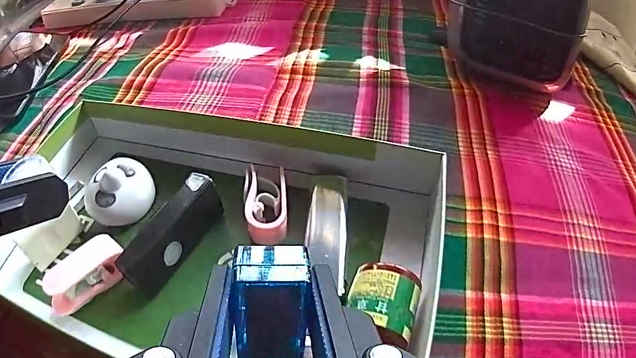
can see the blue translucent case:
Yes
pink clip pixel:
267,203
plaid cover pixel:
569,228
